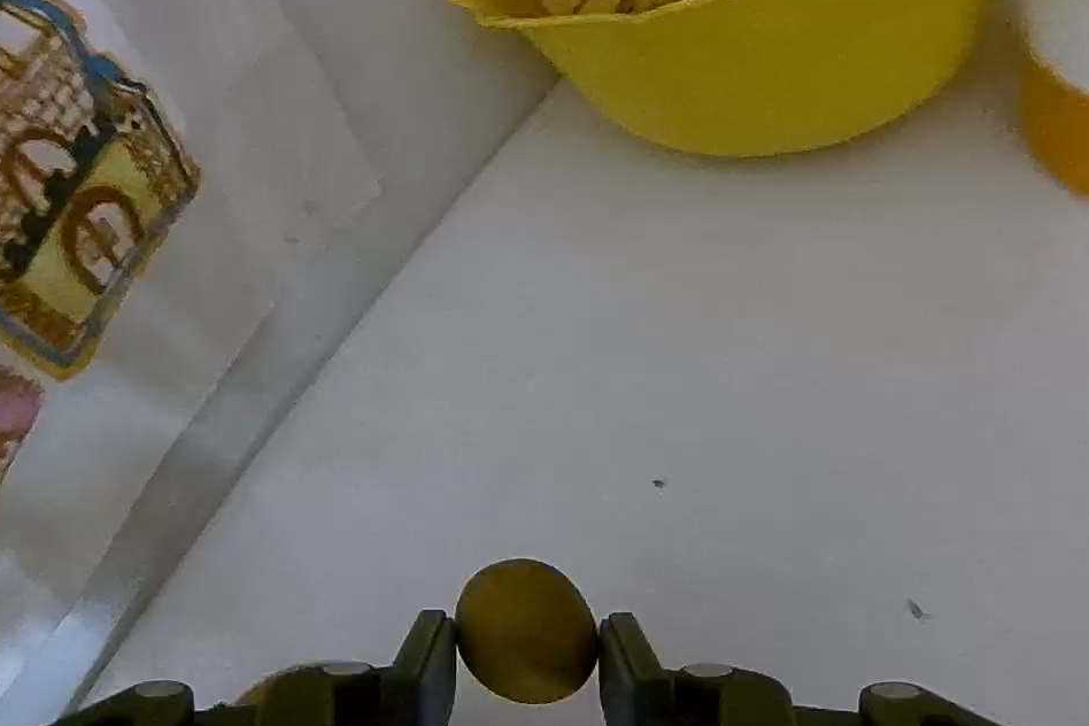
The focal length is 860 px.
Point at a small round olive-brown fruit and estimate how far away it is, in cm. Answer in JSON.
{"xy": [526, 625], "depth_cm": 14.0}
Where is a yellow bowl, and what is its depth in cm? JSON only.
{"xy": [806, 55], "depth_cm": 21.8}
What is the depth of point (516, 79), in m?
0.352
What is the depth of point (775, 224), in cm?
27.2
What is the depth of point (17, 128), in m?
0.200
